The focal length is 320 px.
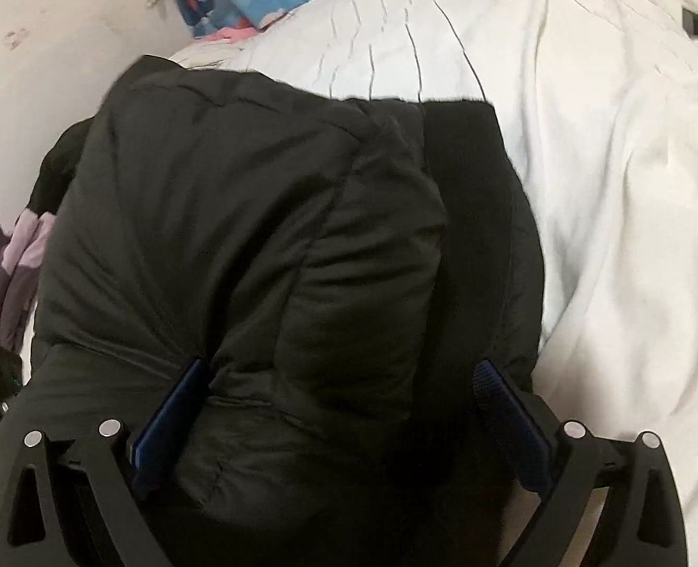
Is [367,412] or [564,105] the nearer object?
[367,412]

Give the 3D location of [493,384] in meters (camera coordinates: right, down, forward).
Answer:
(0.047, 0.033, 0.094)

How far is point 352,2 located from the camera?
467 millimetres

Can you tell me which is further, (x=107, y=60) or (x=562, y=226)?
(x=107, y=60)

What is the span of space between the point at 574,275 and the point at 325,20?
2.228 feet

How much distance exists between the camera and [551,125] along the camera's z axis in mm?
152

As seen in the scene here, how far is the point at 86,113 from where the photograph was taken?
77.1 cm

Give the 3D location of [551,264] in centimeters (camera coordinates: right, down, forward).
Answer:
(9.5, -0.8, 13.0)

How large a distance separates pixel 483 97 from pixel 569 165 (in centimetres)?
9.5

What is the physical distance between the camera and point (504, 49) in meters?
0.21

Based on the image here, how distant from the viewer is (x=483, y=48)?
226mm

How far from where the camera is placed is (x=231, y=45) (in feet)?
2.38

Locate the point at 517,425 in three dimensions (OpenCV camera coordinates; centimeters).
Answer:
(4.9, 4.1, 7.7)

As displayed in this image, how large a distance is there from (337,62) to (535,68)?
31.2cm

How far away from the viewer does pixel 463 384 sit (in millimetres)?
108

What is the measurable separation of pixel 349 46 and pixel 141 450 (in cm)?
54.2

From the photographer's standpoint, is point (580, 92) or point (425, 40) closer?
point (580, 92)

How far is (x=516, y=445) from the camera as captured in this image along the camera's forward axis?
0.249ft

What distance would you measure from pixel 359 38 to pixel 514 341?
50.8cm

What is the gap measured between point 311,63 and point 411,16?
7.32 inches

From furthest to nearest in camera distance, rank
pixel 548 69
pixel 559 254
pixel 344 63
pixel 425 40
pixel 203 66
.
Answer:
pixel 203 66 > pixel 344 63 > pixel 425 40 > pixel 548 69 > pixel 559 254

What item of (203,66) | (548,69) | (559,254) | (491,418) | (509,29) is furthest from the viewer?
(203,66)

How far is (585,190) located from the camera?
12.6 centimetres
